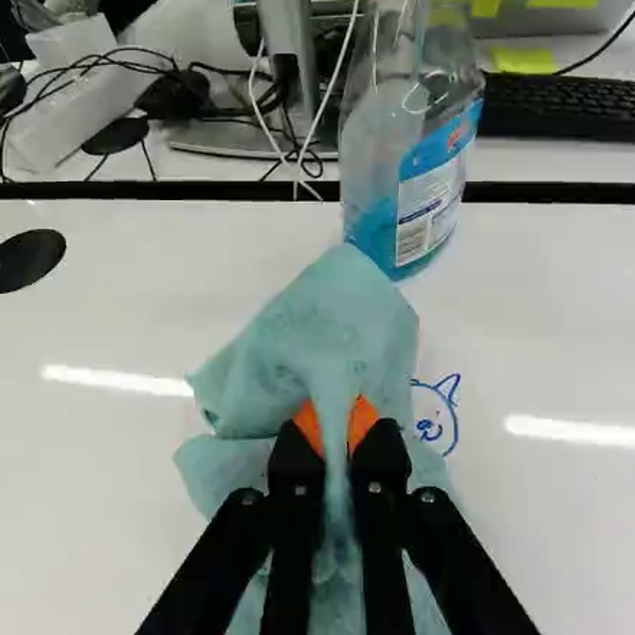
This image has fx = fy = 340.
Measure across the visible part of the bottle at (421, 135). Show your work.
Real span ≈ 8.4 cm
Opposite edges: (340, 117), (466, 145)
Span in the image = √((466 − 340)² + (145 − 117)²) = 129 px
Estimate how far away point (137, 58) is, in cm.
43.8
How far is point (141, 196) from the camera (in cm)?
39.4
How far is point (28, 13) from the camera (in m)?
0.387
